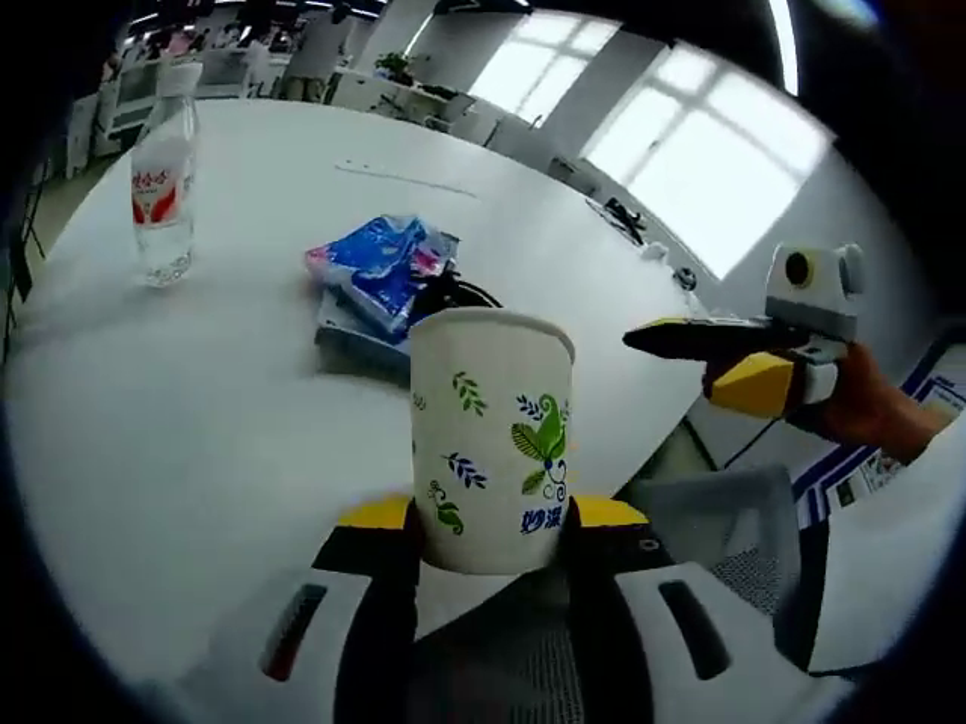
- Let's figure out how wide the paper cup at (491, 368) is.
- 2.0 in.
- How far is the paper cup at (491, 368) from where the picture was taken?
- 3.7 in.
